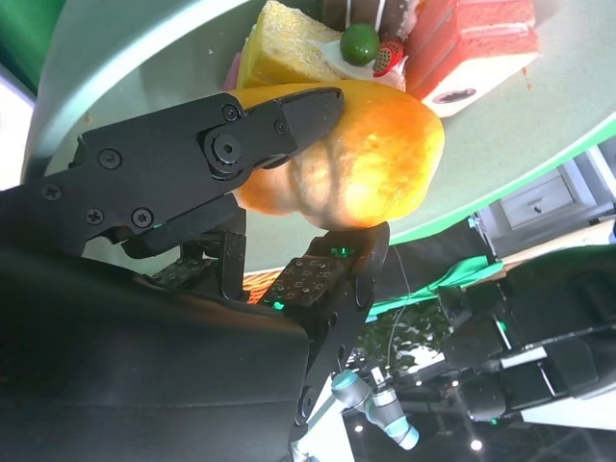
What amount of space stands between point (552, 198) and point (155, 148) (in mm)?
2120

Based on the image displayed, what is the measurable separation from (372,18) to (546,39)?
0.240ft

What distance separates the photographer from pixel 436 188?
8.46 inches

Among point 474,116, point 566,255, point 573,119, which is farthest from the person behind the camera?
point 566,255

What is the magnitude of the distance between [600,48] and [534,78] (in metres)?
0.025

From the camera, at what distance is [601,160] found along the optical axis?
1.659 meters

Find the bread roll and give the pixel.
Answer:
[375, 164]

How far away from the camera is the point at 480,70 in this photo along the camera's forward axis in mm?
135

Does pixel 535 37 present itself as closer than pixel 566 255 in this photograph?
Yes

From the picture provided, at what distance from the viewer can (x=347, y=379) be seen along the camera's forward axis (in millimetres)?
1581

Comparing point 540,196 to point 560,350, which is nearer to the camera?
point 560,350

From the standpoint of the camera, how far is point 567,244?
1.774 metres

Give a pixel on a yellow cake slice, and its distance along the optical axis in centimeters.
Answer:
(274,44), 15.1 centimeters

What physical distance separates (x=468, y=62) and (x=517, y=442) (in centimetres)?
562.7

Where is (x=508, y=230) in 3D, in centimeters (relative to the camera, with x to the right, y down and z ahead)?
(106.6, 0.3, 202.5)

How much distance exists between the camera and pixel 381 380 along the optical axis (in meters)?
1.191

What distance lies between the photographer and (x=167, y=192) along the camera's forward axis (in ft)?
0.312

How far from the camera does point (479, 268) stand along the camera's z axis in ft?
3.818

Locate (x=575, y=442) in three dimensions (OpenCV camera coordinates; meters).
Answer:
(2.932, 2.376, 4.142)
